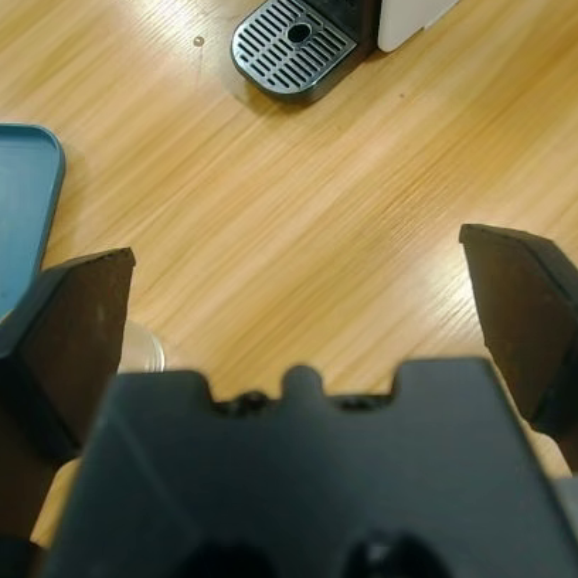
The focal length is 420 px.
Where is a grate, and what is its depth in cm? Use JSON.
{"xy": [286, 46], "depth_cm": 32.5}
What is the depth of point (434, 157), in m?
0.319
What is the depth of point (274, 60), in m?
0.322
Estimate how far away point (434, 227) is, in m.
0.306
